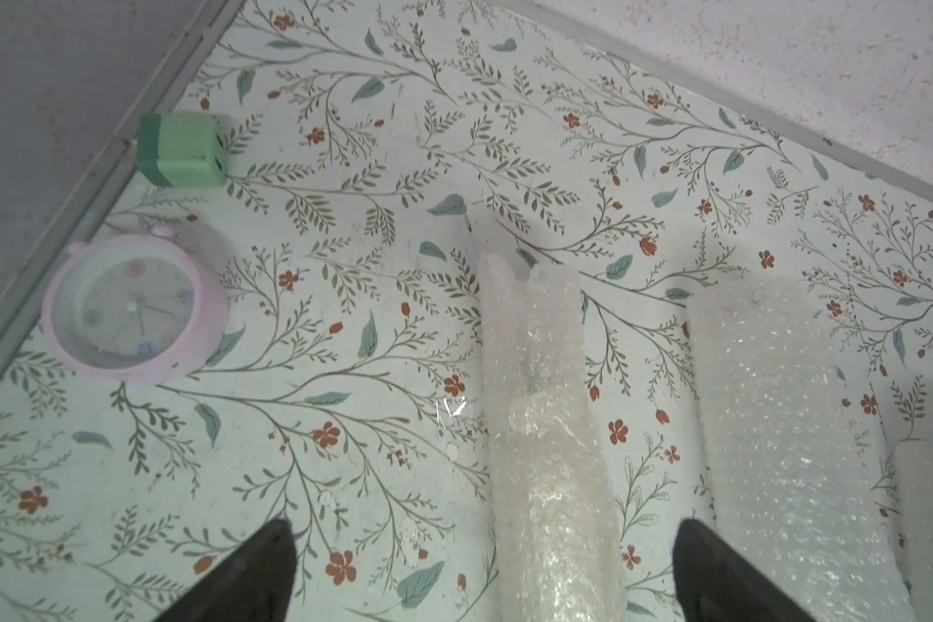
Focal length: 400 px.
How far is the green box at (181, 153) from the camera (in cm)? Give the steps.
True span: about 4.8 cm
Endpoints: (181, 114), (181, 186)
Span in the image = 186 - 114 = 72 px
Depth = focal length * true span / span in the image = 400 * 4.8 / 72 = 26.7 cm
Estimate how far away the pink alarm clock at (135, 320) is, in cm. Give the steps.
True span: about 8.9 cm
Endpoints: (118, 236), (149, 382)
Span in the image = sqrt((149 - 118)^2 + (382 - 236)^2) = 149 px
Depth = focal length * true span / span in the image = 400 * 8.9 / 149 = 23.9 cm
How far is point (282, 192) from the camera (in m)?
0.301
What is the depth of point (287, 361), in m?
0.273
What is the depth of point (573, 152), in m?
0.351
